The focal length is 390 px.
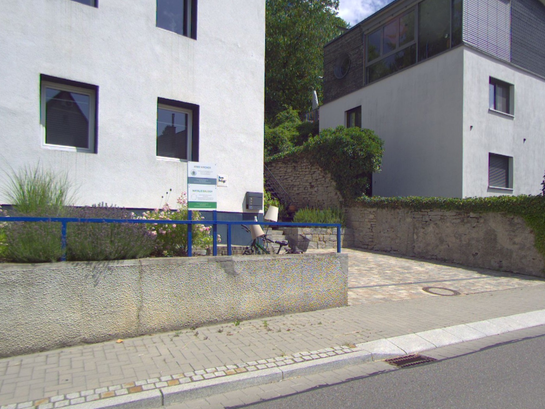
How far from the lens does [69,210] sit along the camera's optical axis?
15.2 feet

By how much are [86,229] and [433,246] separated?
10.4 m

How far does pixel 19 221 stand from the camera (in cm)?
421

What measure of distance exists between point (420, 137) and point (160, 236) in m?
12.8

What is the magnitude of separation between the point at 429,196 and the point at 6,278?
36.7 ft

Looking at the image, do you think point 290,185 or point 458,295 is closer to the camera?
point 458,295

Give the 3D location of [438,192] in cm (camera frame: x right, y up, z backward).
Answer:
(628, 45, -1447)

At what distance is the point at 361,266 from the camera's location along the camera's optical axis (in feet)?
31.3

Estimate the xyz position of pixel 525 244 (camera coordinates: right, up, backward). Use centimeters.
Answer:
(683, -103, -1017)

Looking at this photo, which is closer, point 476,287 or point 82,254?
point 82,254

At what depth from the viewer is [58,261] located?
4033 millimetres

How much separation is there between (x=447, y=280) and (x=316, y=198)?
728cm

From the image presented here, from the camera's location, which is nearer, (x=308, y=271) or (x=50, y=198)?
(x=50, y=198)

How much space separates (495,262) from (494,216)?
1.27 meters

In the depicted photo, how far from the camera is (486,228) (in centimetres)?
1088

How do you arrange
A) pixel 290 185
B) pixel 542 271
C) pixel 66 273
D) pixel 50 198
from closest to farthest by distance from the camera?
pixel 66 273 → pixel 50 198 → pixel 542 271 → pixel 290 185

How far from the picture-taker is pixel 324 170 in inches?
589

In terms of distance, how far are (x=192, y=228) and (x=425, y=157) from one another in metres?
12.2

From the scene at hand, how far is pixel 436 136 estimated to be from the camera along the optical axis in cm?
1458

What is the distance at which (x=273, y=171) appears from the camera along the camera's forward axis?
666 inches

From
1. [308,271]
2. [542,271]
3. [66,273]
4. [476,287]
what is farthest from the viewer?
[542,271]

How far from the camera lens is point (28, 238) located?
160 inches

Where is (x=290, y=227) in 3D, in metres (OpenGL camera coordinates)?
(0.62, -0.75, -12.93)
